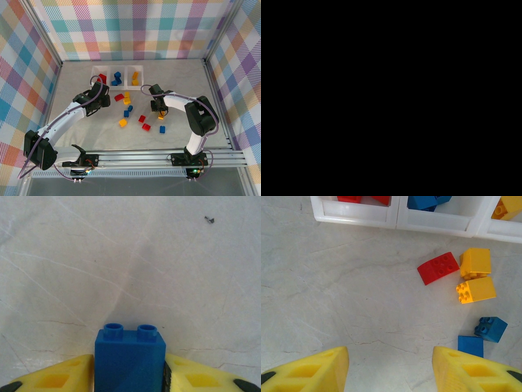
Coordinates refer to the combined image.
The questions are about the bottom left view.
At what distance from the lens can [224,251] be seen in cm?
8.6

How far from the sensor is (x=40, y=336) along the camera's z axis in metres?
0.089

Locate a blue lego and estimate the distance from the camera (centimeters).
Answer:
(129, 356), 7.5 centimeters

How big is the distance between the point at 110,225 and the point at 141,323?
0.051 meters

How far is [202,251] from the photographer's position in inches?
3.38

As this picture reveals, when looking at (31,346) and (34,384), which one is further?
(31,346)

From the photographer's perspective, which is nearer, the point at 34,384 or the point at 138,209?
the point at 34,384

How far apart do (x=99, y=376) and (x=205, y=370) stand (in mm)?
45

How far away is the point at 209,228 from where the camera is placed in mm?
84

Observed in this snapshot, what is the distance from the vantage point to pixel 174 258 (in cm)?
8.6

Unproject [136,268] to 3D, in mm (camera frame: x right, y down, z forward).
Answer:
(3, -13, 86)

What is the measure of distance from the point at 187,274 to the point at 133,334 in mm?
40

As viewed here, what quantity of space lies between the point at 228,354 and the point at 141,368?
0.171 ft

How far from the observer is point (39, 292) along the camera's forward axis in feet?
0.282

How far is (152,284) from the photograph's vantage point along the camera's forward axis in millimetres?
87

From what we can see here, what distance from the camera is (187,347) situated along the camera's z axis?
3.68 inches

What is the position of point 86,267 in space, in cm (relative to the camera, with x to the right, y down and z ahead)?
(-2.2, -1.3, 8.5)
